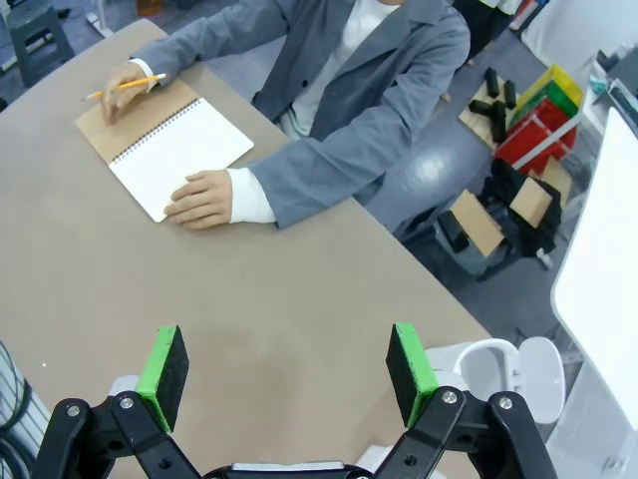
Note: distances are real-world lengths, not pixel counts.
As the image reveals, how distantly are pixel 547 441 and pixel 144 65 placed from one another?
2.27 meters

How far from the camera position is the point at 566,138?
162.1cm

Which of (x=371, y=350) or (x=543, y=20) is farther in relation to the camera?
(x=543, y=20)

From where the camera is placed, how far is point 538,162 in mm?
1700

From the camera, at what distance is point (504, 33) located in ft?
8.79

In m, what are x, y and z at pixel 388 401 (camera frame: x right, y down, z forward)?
(0.106, 0.237, 0.516)

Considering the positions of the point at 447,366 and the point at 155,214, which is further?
the point at 155,214

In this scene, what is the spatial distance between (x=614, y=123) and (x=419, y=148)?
3.456ft

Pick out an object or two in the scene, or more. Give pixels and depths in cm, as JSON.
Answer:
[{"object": "yellow pencil", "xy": [125, 86], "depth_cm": 49.3}, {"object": "spiral-bound notebook", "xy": [179, 155], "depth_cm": 55.5}]

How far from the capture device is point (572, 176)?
211.4 centimetres

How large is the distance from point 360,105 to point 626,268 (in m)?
0.93

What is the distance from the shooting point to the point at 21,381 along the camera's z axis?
18.77 inches

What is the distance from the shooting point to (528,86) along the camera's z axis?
96.31 inches

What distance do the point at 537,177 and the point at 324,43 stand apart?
5.676ft

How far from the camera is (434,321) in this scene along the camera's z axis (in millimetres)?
577

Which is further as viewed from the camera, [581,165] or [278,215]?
[581,165]

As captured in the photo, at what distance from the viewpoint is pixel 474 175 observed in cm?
192.0

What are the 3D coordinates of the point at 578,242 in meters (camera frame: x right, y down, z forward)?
(0.669, -0.011, 0.767)
